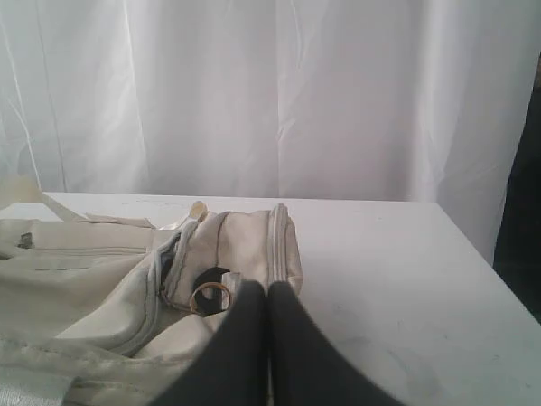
Question: In which lateral direction, left or right, does the webbing strap at pixel <17, 400> sit relative to the gripper?
1. right
2. left
Answer: 2

Question: What's the approach-axis offset to the webbing strap at pixel <17, 400> from the fingertips?
1. 30.1 cm
2. 14.1 cm
3. 64.3 cm
4. 6.6 cm
Answer: 4

